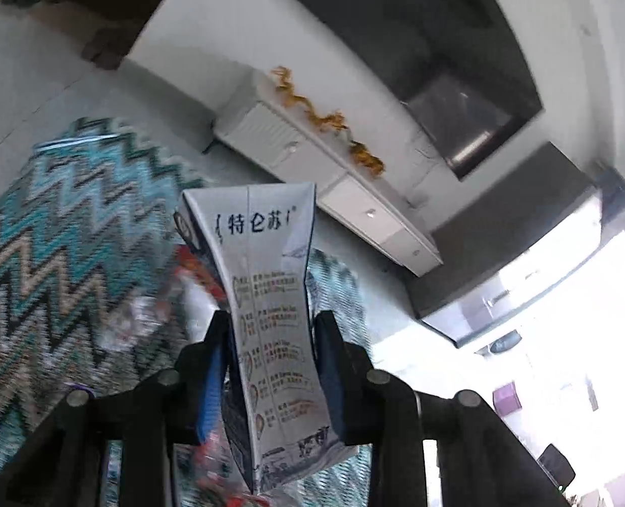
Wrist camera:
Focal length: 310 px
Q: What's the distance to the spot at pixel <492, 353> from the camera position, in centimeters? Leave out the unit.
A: 319.5
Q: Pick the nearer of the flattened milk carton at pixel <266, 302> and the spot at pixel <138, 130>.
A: flattened milk carton at pixel <266, 302>
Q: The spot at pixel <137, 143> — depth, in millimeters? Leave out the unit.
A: 375
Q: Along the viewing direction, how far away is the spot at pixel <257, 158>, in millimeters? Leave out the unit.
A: 1396
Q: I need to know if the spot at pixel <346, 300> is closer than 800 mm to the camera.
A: yes
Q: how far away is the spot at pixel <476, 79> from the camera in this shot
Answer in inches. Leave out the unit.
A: 55.3
